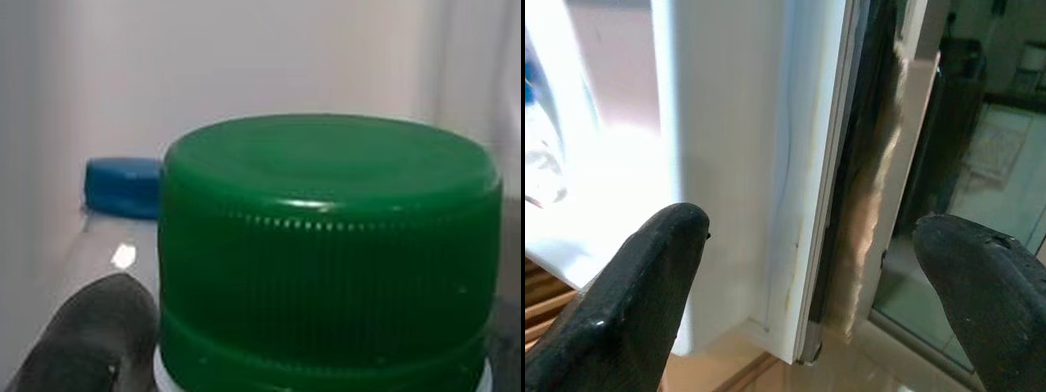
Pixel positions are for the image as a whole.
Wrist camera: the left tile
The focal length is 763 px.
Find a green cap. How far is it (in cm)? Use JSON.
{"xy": [327, 267], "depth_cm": 6.0}
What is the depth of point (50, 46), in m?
0.232
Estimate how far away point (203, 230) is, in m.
0.064
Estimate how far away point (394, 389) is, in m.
0.064
